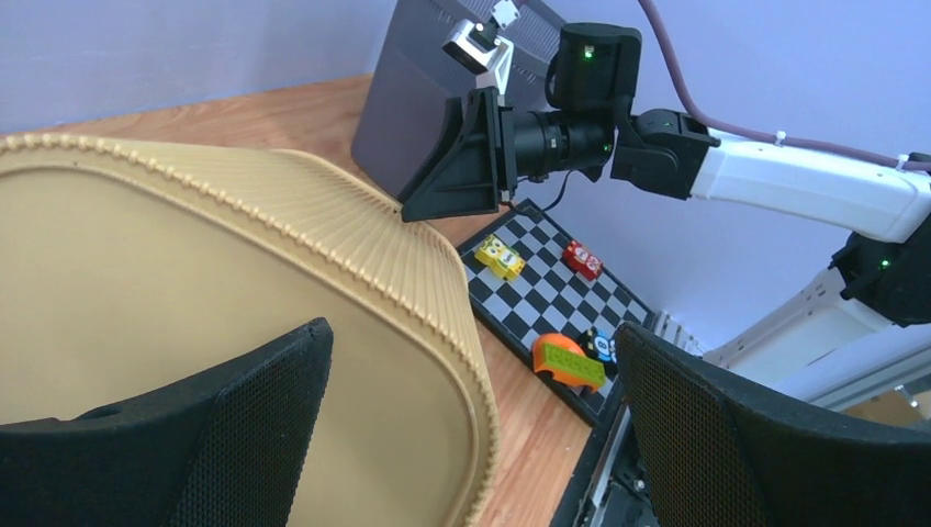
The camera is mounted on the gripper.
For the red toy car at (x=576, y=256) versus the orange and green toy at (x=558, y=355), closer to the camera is the orange and green toy.
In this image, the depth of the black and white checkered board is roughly 73.4 cm.
